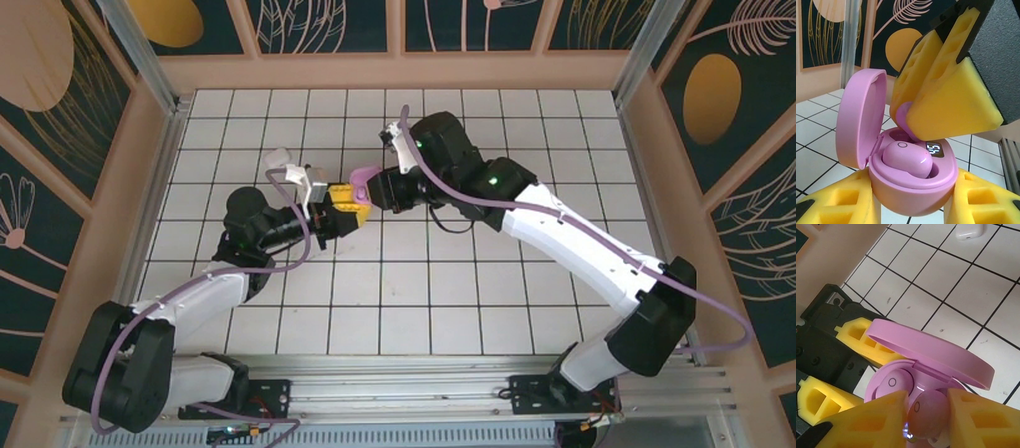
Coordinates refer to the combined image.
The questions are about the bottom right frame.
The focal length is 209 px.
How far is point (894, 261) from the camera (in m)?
0.531
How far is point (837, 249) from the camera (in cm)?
60.3
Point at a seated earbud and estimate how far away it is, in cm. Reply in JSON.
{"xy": [891, 384], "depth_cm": 10.2}
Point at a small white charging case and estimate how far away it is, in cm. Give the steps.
Position in the image: (969, 229)
Endpoints: (955, 231), (986, 225)
Size in pixels = sqrt((986 - 955)^2 + (231 - 225)^2) = 32 px
Physical size: about 6.8 cm
Depth = focal length * physical size / size in pixels = 209 * 6.8 / 32 = 44.4 cm
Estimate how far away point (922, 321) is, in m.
0.431
